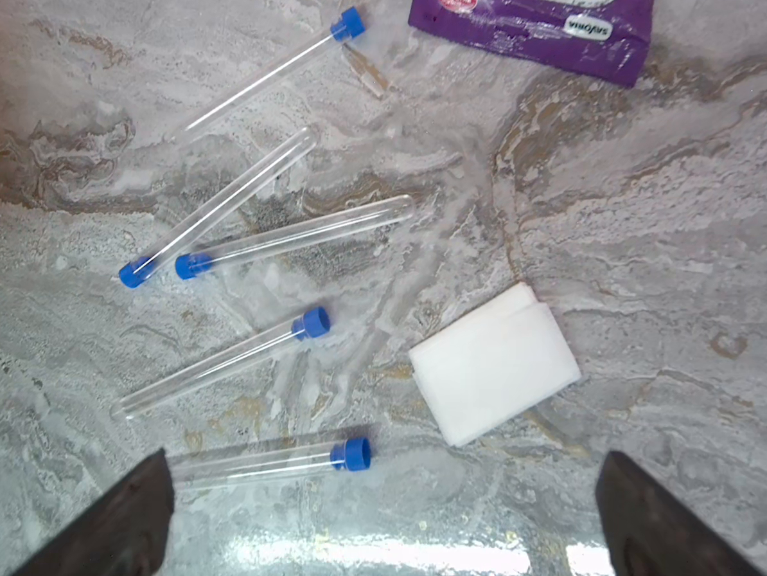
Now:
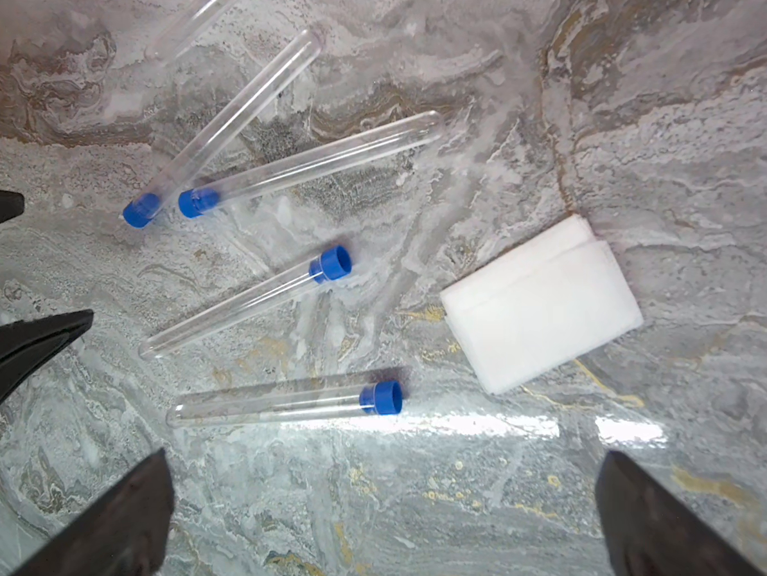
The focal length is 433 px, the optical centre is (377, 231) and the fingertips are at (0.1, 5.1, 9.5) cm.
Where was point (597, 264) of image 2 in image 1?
[541, 324]
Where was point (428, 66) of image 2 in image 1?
[403, 161]
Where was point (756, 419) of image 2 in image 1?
[680, 465]
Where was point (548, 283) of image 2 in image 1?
[502, 341]
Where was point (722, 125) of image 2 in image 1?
[628, 215]
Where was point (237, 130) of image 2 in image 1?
[236, 205]
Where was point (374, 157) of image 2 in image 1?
[356, 230]
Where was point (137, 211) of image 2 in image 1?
[133, 273]
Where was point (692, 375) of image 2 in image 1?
[624, 425]
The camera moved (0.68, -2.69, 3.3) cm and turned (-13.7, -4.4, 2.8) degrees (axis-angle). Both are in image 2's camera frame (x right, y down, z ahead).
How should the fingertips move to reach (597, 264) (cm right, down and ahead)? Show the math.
Match in image 1: (541, 324)
Lens distortion: small, but non-square pixels can throw off triangulation
Depth by eye ≈ 18.6 cm
Right of the camera = (x − centre x) × depth ÷ focal length = (597 − 377) × 18.6 ÷ 433 = 9.5 cm
Down from the camera = (y − centre y) × depth ÷ focal length = (264 − 231) × 18.6 ÷ 433 = 1.4 cm
From the fingertips = (right, down, depth) − fingertips = (9.5, 1.4, 18.6) − (0.1, 5.1, 9.5) = (9.4, -3.7, 9.1) cm
Would closing now pinch that exact spot? no
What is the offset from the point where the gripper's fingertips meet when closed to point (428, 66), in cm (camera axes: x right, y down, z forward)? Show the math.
Match in image 1: (403, 161)
Lens distortion: small, but non-square pixels can throw off triangulation
Depth by eye ≈ 21.5 cm
Right of the camera ≈ 2.5 cm
Down from the camera ≈ -7.6 cm
From the fingertips = (right, down, depth) − fingertips = (2.5, -7.6, 21.5) − (0.1, 5.1, 9.5) = (2.4, -12.7, 12.0) cm
Would closing now pinch that exact spot? no
